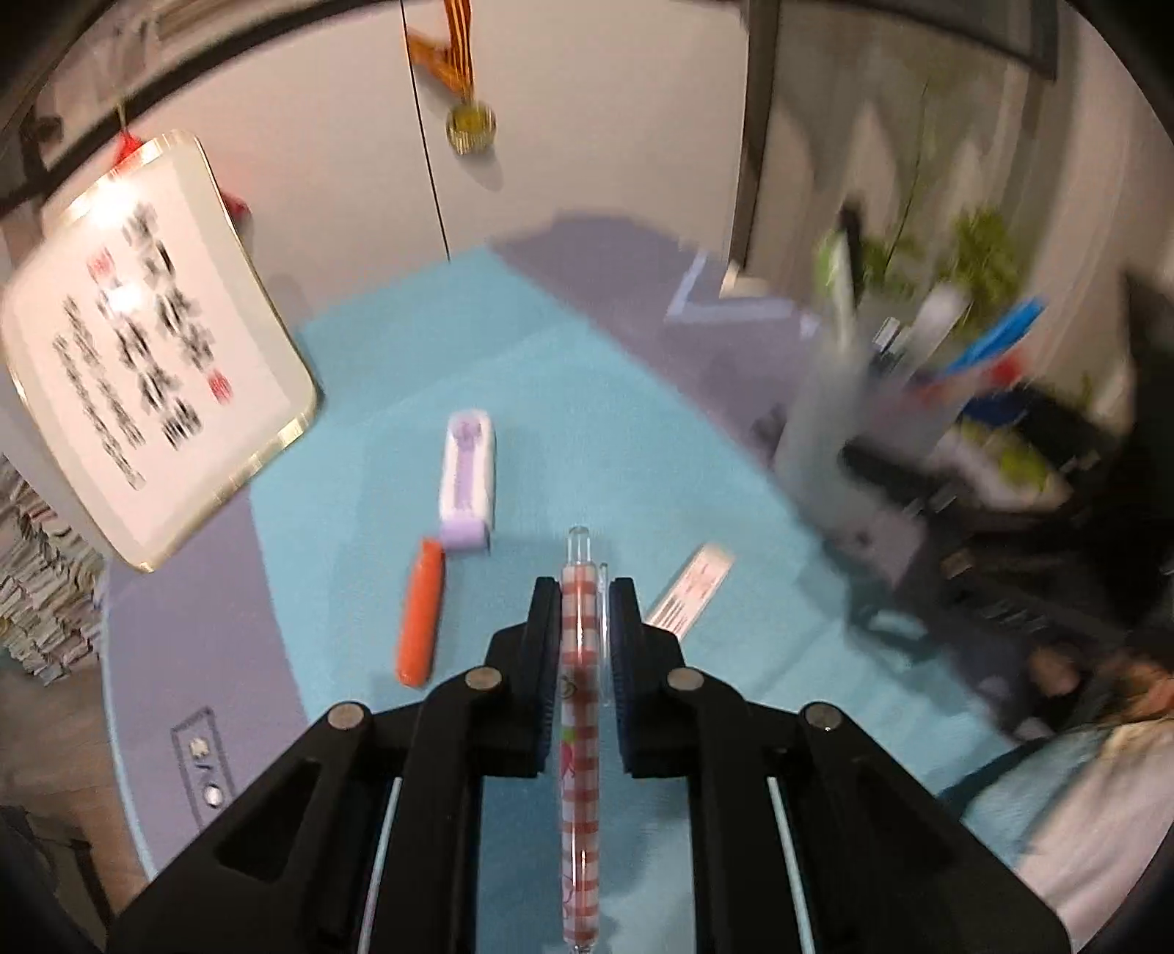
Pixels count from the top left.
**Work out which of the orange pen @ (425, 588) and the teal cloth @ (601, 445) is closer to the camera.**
the orange pen

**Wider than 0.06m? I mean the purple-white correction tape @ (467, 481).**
no

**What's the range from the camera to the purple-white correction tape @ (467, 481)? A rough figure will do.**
0.20m

